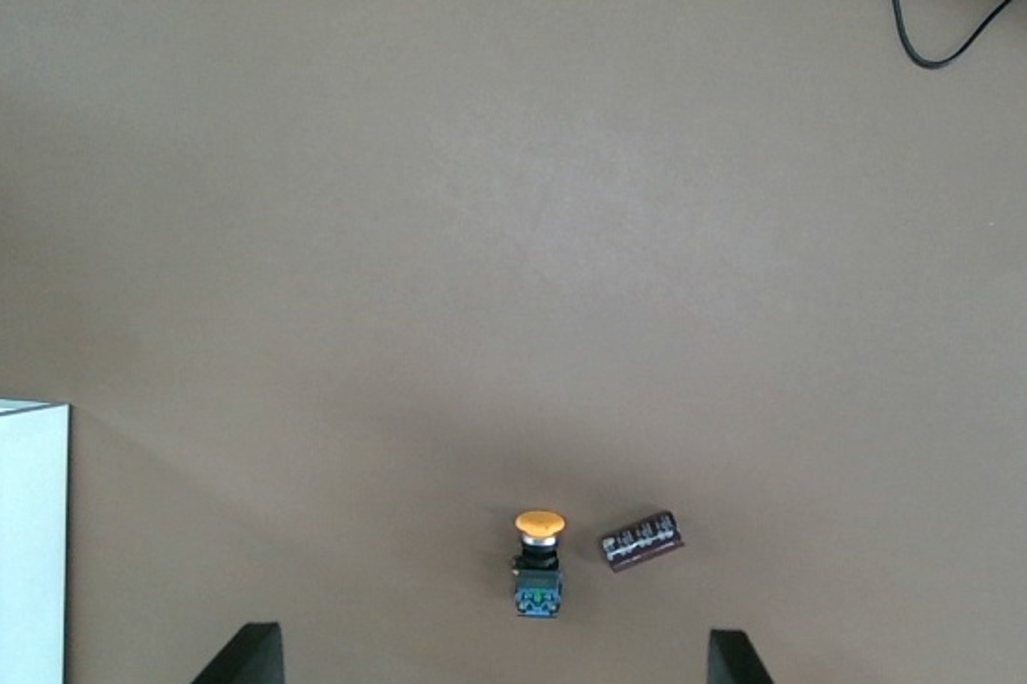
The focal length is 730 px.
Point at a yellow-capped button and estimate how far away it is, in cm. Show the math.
Position in the image: (538, 525)
Edge pixels: (516, 524), (565, 524)
Size in pixels = 565 - 516 = 49 px
Actual size ~ 3.8 cm
Depth = focal length * actual size / size in pixels = 730 * 3.8 / 49 = 56.6 cm
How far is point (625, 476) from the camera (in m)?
0.593
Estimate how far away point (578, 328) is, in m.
0.581
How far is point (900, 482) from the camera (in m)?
0.586
